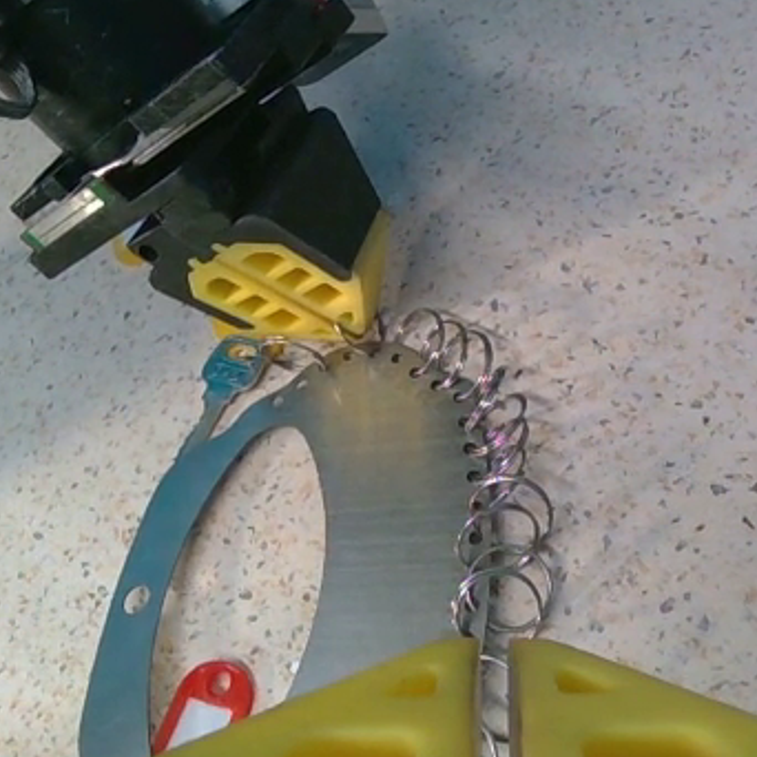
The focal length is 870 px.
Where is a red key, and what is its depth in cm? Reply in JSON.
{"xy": [206, 700], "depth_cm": 24.0}
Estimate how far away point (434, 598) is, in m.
0.238
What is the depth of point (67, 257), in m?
0.242
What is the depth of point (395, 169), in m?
0.342
